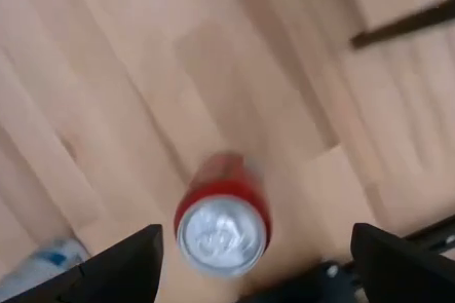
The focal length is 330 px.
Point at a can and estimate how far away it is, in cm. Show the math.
Pixel: (223, 223)
Edge pixels: (186, 194), (269, 237)
Size in pixels = sqrt((269 - 186)^2 + (237 - 194)^2) = 93 px
Actual size ≈ 5.8 cm
Distance = focal length * actual size / size in pixels = 330 * 5.8 / 93 = 20.6 cm
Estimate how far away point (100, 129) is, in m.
0.315
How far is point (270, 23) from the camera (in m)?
0.284
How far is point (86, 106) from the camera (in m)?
0.309
